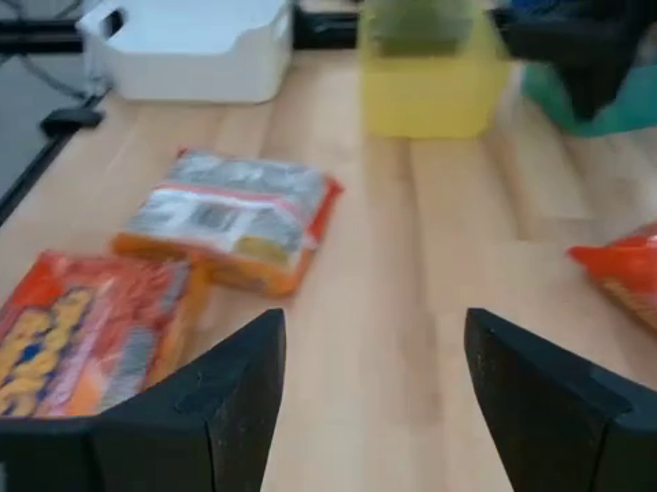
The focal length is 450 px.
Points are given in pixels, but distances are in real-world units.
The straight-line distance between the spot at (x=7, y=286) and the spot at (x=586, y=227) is 42 cm.
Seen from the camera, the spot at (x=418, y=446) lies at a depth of 23 cm.
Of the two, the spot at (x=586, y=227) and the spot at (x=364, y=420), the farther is the spot at (x=586, y=227).
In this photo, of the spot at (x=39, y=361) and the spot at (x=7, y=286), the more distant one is the spot at (x=7, y=286).
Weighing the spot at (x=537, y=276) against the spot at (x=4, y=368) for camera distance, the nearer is the spot at (x=4, y=368).
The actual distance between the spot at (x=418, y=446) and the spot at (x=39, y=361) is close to 20 cm.
